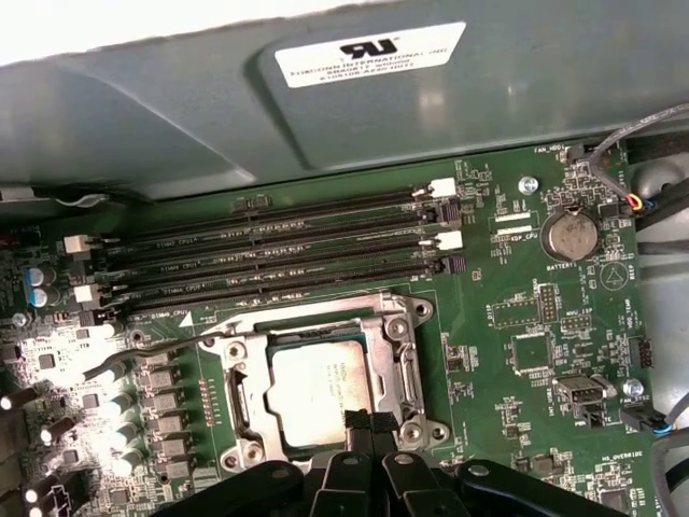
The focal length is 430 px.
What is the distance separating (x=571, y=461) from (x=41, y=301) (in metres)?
0.242

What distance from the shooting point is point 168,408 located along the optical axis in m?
0.184

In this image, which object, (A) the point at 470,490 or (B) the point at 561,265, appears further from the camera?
(B) the point at 561,265

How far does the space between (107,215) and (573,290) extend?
20.6cm

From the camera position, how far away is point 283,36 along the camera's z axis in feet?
0.198

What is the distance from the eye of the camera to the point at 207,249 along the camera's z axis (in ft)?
0.603

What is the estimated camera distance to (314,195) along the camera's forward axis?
18.2cm

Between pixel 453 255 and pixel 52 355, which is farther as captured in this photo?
pixel 52 355

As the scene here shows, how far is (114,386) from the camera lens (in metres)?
0.190

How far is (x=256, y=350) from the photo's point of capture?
0.179 meters

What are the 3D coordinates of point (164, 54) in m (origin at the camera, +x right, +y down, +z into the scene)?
(-0.026, -0.030, 0.061)

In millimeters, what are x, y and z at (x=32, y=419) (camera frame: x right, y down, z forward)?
(-142, 71, 191)

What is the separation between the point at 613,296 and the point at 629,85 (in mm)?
100

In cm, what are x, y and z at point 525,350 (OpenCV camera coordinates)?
(8.0, 3.8, 18.6)

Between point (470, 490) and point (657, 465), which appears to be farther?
point (657, 465)

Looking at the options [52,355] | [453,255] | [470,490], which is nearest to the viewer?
[470,490]

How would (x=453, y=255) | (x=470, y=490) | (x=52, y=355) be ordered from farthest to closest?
(x=52, y=355)
(x=453, y=255)
(x=470, y=490)

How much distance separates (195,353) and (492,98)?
0.155m

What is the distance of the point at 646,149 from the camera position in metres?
0.194

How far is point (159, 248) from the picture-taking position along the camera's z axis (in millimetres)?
184

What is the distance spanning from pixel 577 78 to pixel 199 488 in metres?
0.212

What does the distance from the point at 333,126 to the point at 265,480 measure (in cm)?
9.0

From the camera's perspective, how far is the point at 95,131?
0.092 metres
